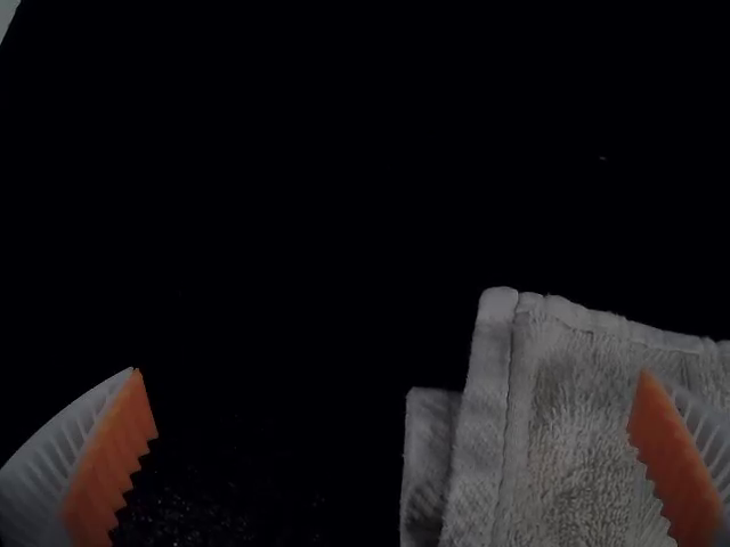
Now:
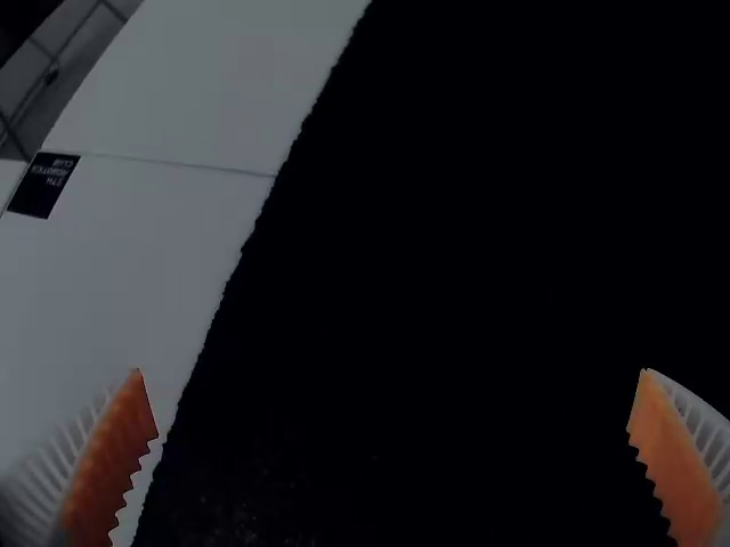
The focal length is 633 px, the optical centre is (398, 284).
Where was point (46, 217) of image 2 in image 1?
out of view
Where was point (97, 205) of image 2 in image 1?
out of view
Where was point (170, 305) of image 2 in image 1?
out of view
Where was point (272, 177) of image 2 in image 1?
out of view
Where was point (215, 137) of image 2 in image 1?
out of view
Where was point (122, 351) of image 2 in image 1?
out of view
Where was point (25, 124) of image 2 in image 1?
out of view
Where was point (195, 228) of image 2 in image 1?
out of view
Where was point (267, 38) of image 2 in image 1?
out of view
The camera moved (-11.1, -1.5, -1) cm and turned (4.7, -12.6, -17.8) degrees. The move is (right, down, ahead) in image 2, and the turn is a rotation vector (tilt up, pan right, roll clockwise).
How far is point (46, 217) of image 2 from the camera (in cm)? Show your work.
Same point in image 1: out of view, so can't triangulate
Depth by eye ≈ 32.6 cm
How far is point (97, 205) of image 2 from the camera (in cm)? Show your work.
Same point in image 1: out of view, so can't triangulate
Depth by eye ≈ 32.4 cm
